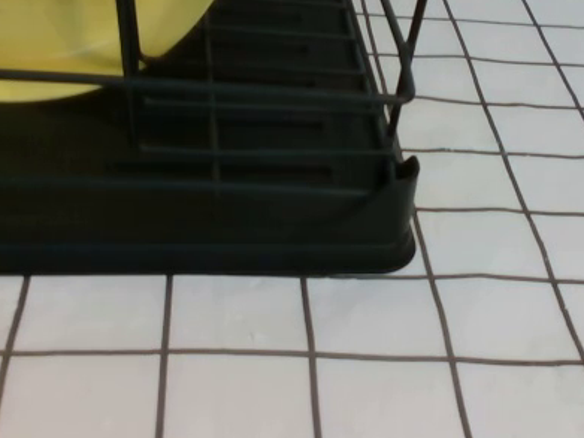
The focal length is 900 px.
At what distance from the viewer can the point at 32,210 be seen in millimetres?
318

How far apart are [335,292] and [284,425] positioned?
0.06 m

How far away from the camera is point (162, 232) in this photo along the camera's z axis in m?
0.32

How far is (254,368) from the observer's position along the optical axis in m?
0.29

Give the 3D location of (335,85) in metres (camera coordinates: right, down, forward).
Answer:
(0.019, -0.058, 0.392)

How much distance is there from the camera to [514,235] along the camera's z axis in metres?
0.36

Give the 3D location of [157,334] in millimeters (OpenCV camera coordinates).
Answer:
(-44, 38, 299)

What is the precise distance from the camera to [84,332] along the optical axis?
0.30m

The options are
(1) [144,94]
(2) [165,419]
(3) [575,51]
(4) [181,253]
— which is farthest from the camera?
(3) [575,51]

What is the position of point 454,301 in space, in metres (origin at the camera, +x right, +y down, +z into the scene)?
(0.059, 0.030, 0.326)

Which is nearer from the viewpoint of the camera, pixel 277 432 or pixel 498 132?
pixel 277 432

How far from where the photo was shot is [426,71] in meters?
0.44

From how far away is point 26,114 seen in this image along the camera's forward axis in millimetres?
355

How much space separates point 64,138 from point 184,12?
70 mm

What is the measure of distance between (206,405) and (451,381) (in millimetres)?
81

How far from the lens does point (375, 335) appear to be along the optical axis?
1.015ft

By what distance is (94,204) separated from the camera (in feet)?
1.06

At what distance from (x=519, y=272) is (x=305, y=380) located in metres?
0.10

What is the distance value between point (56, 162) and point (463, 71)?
21.0 cm

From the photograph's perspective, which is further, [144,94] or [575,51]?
[575,51]

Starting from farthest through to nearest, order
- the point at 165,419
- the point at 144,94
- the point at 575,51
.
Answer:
the point at 575,51 → the point at 144,94 → the point at 165,419

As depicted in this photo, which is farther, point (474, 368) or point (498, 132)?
point (498, 132)

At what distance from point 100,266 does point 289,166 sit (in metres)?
0.08
